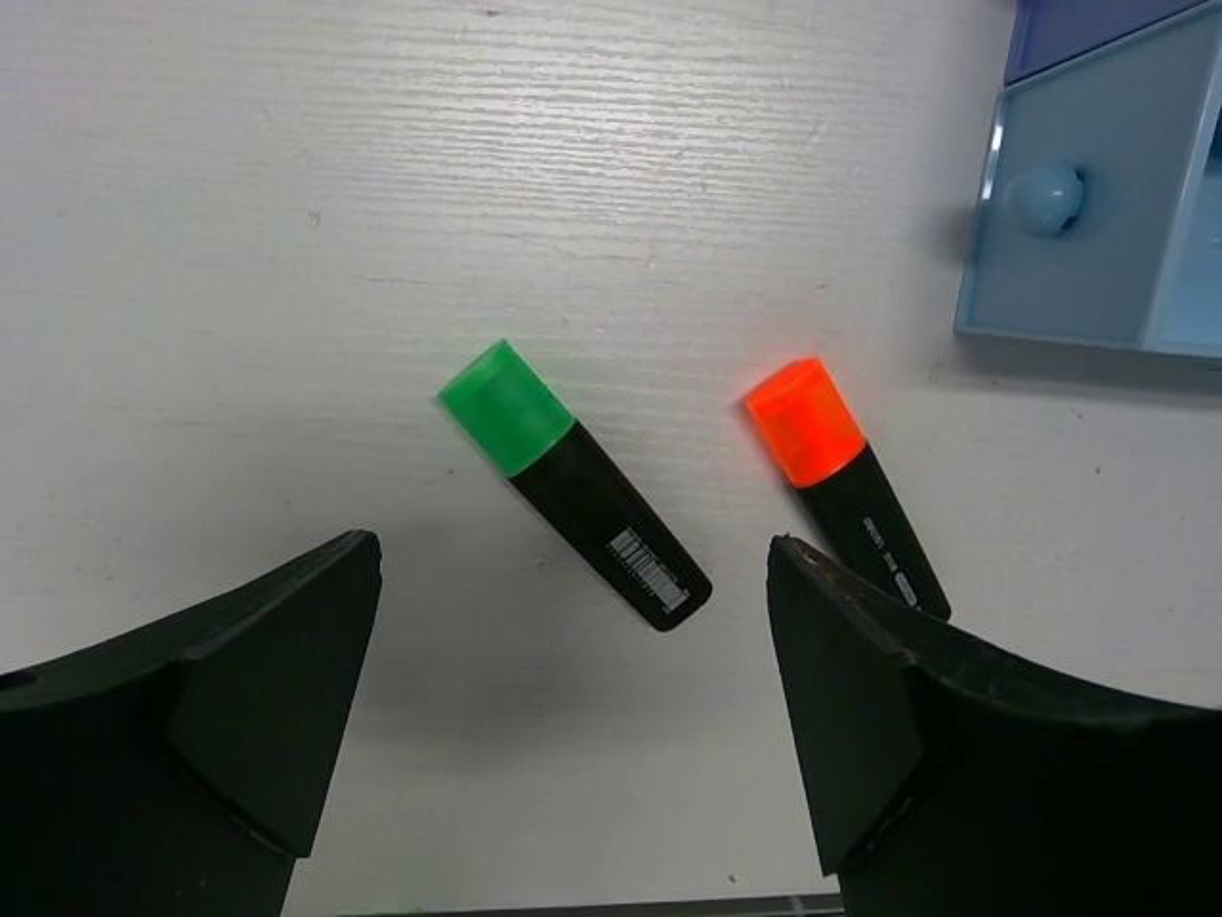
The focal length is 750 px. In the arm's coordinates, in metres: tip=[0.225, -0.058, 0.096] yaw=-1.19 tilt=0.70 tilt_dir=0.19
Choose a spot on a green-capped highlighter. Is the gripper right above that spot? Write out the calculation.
Green-capped highlighter: at (573, 488)
Going straight down, the gripper lands at: (541, 474)
Offset right in the image ~ 0.009 m
Offset up in the image ~ -0.005 m
Image right, in the arm's axes = (cos(yaw), sin(yaw)) = (cos(-1.19), sin(-1.19)) = (0.372, -0.928)
Image up, in the arm's axes = (-sin(yaw), cos(yaw)) = (0.928, 0.372)
Move = offset right * image right + offset up * image up = 0.009 * (0.372, -0.928) + (-0.005) * (0.928, 0.372) = (-0.001, -0.010) m
New position = tip + move = (0.225, -0.058) + (-0.001, -0.010) = (0.224, -0.068) m
Length of the move = sqrt((-0.001)**2 + (-0.010)**2) = 0.010 m
Lined up (within 0.02 m)? 0.010 < 0.02, so yes
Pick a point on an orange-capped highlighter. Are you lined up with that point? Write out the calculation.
Orange-capped highlighter: at (841, 478)
Going straight down, the gripper lands at: (541, 474)
Offset right in the image ~ 0.091 m
Offset up in the image ~ -0.003 m
Image right, in the arm's axes = (cos(yaw), sin(yaw)) = (cos(-1.19), sin(-1.19)) = (0.372, -0.928)
Image up, in the arm's axes = (-sin(yaw), cos(yaw)) = (0.928, 0.372)
Move = offset right * image right + offset up * image up = 0.091 * (0.372, -0.928) + (-0.003) * (0.928, 0.372) = (0.031, -0.086) m
New position = tip + move = (0.225, -0.058) + (0.031, -0.086) = (0.256, -0.144) m
Length of the move = sqrt(0.031**2 + (-0.086)**2) = 0.091 m
Lined up (within 0.02 m)? 0.091 >= 0.02, so no
